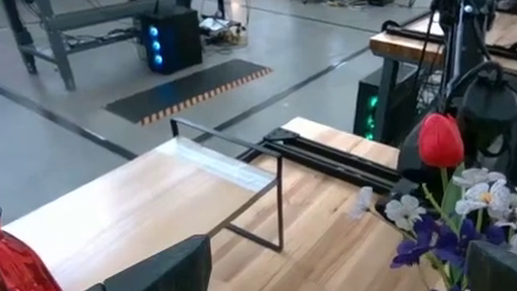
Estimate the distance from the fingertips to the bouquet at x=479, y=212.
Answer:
about 186 mm
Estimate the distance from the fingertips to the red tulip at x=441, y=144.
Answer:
about 244 mm
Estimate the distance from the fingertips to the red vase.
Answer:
about 331 mm
